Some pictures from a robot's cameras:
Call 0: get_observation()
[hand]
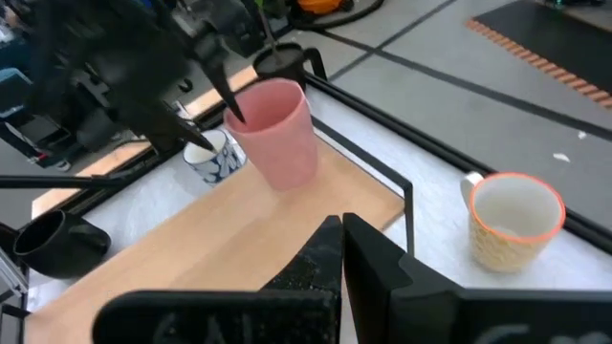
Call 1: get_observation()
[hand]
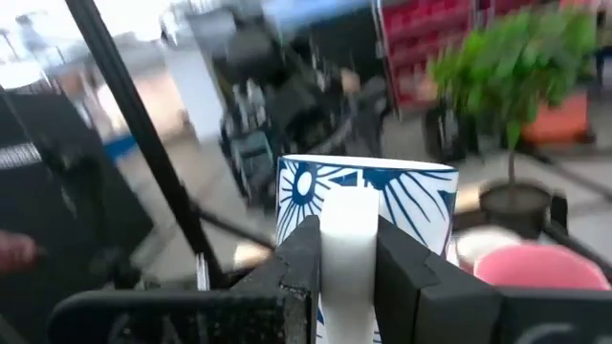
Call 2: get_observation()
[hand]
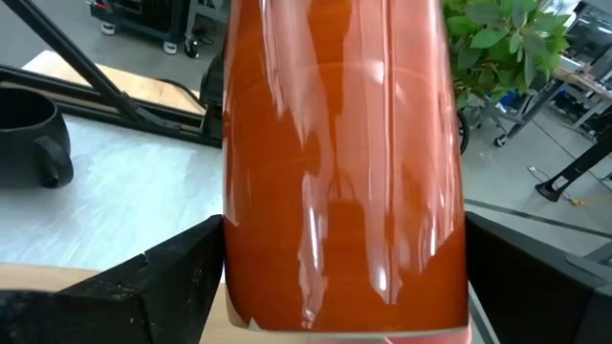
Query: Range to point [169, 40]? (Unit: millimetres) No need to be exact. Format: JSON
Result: {"value_mm": 2360}
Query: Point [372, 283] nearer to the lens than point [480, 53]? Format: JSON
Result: {"value": true}
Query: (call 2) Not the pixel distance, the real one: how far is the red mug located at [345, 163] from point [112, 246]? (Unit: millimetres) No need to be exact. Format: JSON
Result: {"value_mm": 416}
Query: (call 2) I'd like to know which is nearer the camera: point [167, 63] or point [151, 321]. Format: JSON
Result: {"value": "point [151, 321]"}
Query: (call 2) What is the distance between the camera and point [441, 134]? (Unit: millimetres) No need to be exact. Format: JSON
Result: {"value_mm": 82}
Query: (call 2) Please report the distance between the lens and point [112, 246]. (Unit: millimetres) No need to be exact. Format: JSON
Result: {"value_mm": 387}
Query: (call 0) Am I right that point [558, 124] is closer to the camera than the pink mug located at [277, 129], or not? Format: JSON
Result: {"value": false}
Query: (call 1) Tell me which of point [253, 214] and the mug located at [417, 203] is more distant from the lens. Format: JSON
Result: {"value": "point [253, 214]"}
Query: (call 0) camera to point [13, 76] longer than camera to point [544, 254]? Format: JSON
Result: {"value": true}
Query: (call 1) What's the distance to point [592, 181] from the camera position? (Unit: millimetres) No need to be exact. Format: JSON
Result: {"value_mm": 1972}
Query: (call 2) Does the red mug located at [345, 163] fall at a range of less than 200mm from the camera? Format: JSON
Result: {"value": true}
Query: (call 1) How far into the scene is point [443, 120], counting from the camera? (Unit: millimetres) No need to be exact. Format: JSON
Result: {"value_mm": 2600}
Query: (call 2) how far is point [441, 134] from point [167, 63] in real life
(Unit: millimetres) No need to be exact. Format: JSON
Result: {"value_mm": 2570}
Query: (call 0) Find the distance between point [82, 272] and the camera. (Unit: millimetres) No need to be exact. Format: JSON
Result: {"value_mm": 534}
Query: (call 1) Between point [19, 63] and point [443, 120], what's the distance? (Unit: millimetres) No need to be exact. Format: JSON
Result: {"value_mm": 4014}
